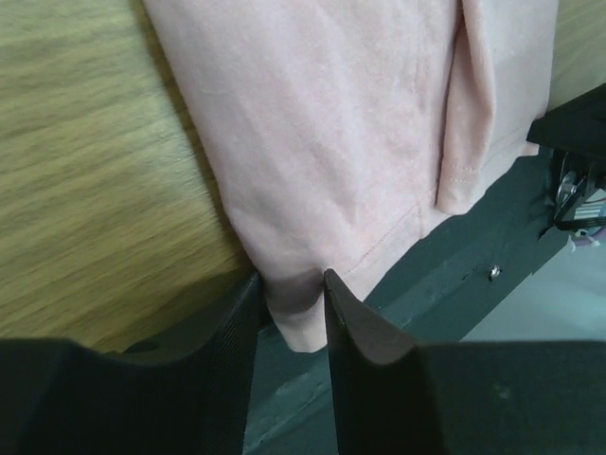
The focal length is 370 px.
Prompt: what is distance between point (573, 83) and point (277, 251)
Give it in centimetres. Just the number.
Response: 27

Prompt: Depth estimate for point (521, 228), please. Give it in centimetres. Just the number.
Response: 29

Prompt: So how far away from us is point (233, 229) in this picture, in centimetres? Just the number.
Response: 14

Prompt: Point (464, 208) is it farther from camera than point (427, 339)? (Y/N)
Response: N

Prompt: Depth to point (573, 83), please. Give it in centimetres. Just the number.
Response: 27

